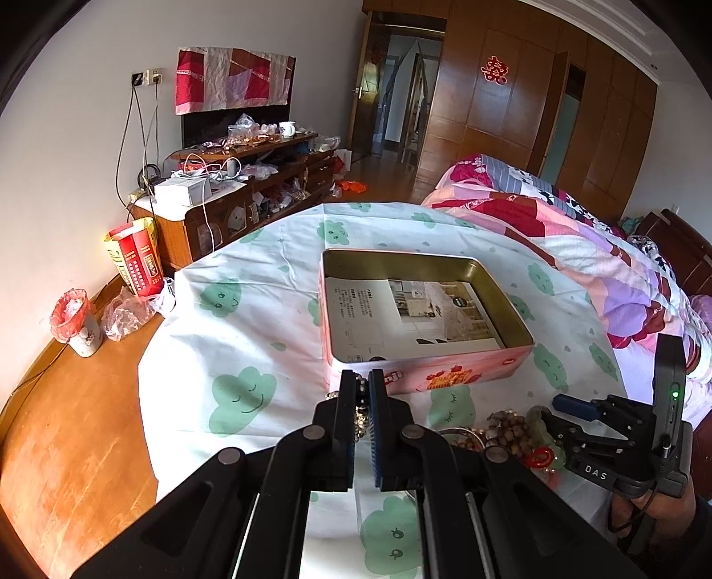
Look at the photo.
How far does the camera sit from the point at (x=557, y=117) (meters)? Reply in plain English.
From the lens, the point at (x=557, y=117) is about 1.654 m away.
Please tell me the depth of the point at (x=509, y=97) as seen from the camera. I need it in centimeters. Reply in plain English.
From the viewpoint of this photo, the point at (x=509, y=97) is 191.6 cm away.
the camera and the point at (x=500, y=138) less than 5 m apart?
yep
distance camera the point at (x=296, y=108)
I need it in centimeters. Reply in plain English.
The point at (x=296, y=108) is at a depth of 175.2 cm.
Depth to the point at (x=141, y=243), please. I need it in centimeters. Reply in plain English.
From the lens, the point at (x=141, y=243) is about 88.6 cm away.
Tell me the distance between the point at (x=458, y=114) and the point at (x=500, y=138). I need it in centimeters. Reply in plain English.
Straight-line distance, the point at (x=458, y=114) to the point at (x=500, y=138): 52.9 cm.
